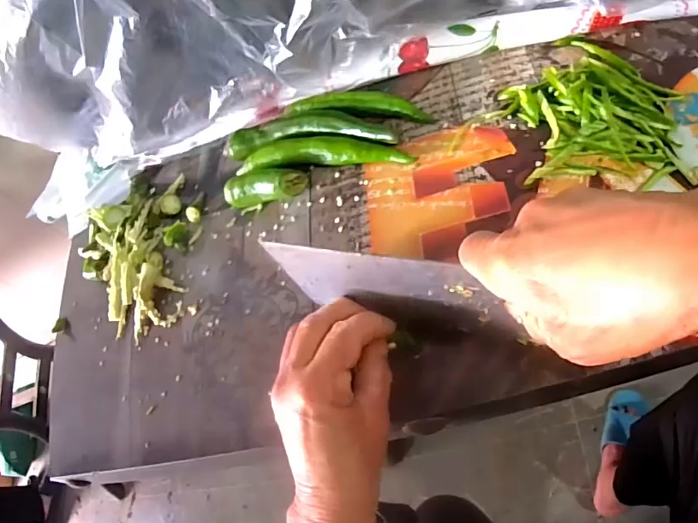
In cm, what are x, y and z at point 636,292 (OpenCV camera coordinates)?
(8.7, 0.9, 14.4)

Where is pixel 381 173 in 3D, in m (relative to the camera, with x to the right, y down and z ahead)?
(0.023, -0.066, 0.392)

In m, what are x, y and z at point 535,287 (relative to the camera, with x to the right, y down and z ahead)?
(0.066, 0.009, 0.179)

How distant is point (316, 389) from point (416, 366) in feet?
0.242

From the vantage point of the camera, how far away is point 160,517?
1.253 metres

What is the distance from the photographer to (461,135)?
37.5 cm

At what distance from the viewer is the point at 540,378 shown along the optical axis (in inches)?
10.71

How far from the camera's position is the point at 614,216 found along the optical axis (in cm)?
16.0

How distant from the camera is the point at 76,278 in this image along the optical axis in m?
0.533

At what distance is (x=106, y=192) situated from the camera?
54.3 cm

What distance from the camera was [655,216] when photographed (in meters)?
0.146

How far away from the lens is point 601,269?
154mm

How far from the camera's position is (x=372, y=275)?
0.276 meters
